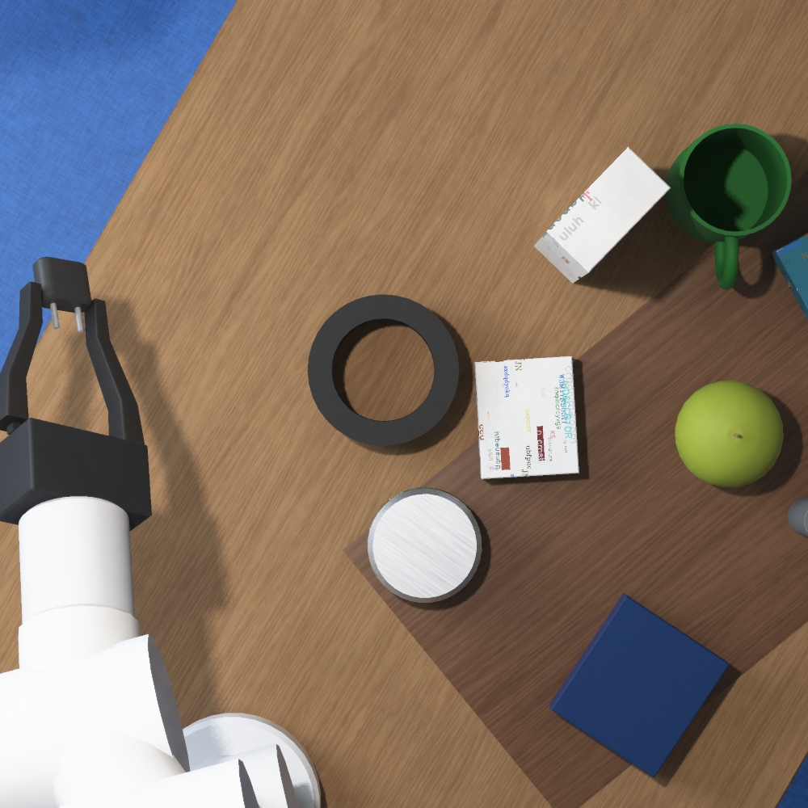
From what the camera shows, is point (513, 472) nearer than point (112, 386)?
No

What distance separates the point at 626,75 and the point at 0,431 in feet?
1.78

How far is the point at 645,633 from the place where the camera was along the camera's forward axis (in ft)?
6.68

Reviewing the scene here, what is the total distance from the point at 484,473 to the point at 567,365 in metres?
0.10

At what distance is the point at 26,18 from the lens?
2.89 m

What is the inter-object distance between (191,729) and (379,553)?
19.1 centimetres

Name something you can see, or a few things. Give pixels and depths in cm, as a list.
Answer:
- can (424,544): 203.2 cm
- box (638,685): 203.6 cm

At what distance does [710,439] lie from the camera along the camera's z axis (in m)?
2.00

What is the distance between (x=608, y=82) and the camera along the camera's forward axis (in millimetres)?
2067

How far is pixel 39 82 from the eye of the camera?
2.89m

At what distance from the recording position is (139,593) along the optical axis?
2068 mm

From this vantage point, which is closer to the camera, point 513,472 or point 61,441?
point 61,441

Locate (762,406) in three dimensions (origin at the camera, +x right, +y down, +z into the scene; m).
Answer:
(0.262, 0.001, 2.005)

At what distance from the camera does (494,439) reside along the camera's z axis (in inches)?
80.16

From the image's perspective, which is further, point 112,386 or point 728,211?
point 728,211

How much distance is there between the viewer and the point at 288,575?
2068 mm

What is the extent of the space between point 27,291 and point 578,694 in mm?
530

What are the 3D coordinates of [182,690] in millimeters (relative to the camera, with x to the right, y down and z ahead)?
(-167, 216, 2068)
